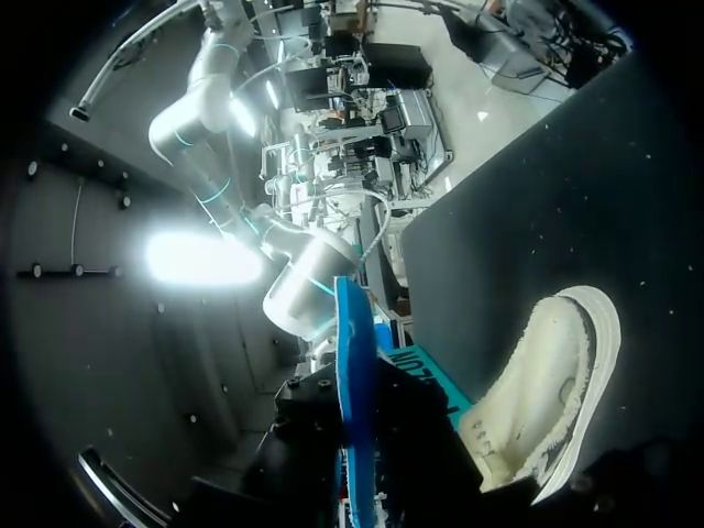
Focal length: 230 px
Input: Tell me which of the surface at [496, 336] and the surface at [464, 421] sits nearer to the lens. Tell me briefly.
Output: Going with the surface at [464, 421].
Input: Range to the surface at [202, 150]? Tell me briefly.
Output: Looks like 0.35 m.
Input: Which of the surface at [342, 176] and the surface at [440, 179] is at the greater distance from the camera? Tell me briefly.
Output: The surface at [342, 176] sits farther back.
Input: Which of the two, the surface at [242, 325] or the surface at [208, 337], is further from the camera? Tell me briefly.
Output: The surface at [242, 325], by depth.
